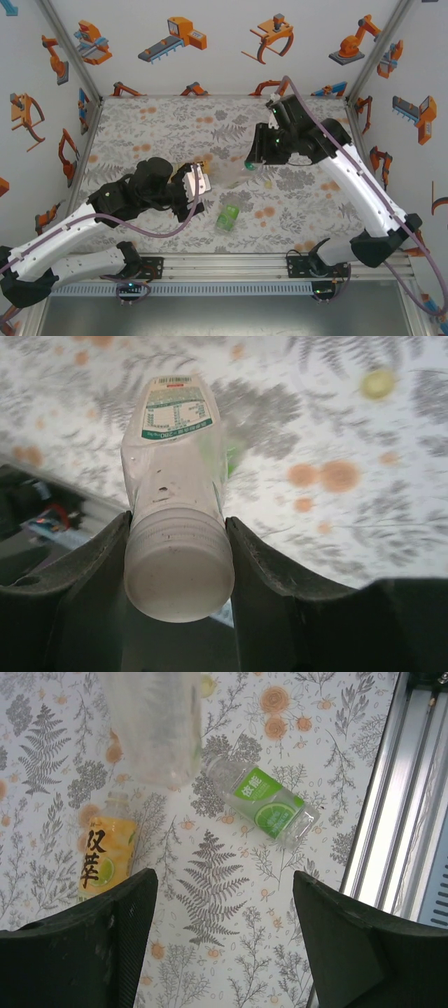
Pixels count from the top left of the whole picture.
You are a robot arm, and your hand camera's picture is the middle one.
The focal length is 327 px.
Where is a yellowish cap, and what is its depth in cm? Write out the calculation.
Location: (376, 382)
Edge pixels: (373, 371), (384, 397)
Apparent span = √((384 - 373)² + (397 - 371)²) = 28 px
Real span ≈ 2.9 cm
Distance = focal length · real span / apparent span = 327 · 2.9 / 28 = 33.9 cm
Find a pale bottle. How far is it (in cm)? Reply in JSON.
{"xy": [174, 447], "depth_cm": 16.1}
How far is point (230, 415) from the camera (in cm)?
41.2
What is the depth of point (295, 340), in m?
0.356
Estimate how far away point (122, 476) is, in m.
0.516
